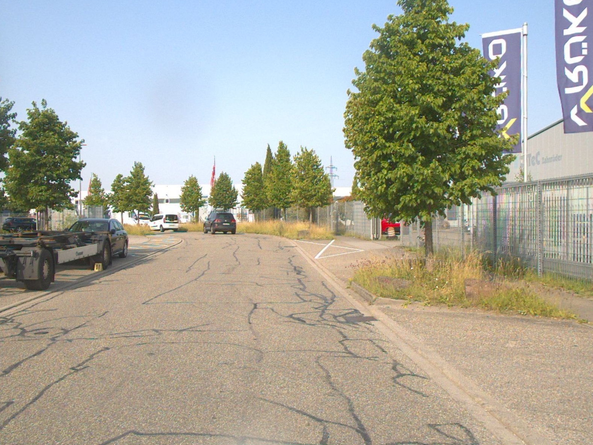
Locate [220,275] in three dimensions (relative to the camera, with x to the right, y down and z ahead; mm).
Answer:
(-2074, 1378, 16576)

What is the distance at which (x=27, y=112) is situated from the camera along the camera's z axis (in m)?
23.0

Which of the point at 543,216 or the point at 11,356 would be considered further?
the point at 543,216

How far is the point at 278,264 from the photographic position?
65.6ft

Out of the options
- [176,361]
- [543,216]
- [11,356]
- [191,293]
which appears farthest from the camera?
[543,216]

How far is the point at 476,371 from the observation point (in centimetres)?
617

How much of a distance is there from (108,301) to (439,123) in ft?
23.0

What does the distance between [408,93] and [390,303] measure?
355 cm

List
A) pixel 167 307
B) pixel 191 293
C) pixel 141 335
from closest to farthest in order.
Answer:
pixel 141 335 → pixel 167 307 → pixel 191 293

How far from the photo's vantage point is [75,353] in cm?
710

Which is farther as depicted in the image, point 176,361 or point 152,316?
point 152,316

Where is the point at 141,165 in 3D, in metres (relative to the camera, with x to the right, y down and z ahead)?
(-13.24, -4.66, 51.52)

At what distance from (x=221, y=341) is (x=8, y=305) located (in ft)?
19.1

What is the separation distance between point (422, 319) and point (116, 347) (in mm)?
4424

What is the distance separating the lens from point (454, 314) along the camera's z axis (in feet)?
30.9

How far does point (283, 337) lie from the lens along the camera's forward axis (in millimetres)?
7998

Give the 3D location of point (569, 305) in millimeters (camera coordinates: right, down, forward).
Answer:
(4303, 1245, 9767)

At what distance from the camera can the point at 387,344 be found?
7.81 metres

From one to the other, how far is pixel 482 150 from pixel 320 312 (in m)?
4.03

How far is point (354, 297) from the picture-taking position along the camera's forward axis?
1216 centimetres

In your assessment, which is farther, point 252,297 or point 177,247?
point 177,247

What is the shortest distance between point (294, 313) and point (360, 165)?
11.4 ft

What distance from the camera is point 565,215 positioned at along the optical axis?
42.4ft
